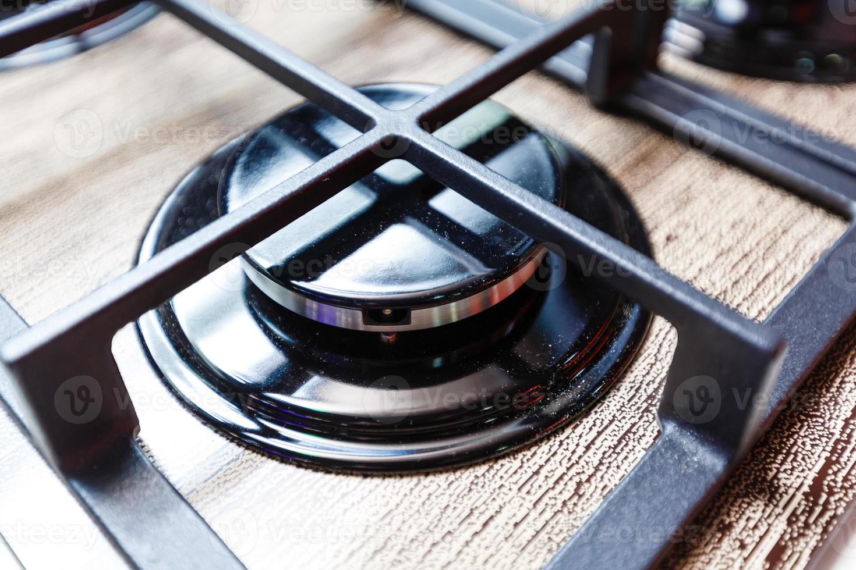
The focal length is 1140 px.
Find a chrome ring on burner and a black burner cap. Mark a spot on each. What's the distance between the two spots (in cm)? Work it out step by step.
Chrome ring on burner: pixel (415, 313), depth ≈ 23.3 cm
Black burner cap: pixel (392, 223), depth ≈ 24.5 cm
Difference across the image ≈ 2.0 cm
Depth difference = 24.5 − 23.3 = 1.2 cm
Straight-line distance = √(difference across the image² + depth difference²) = √(2.0² + 1.2²) = 2.3 cm
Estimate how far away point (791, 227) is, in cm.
27.3
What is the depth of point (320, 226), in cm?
24.4
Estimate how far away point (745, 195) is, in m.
0.281
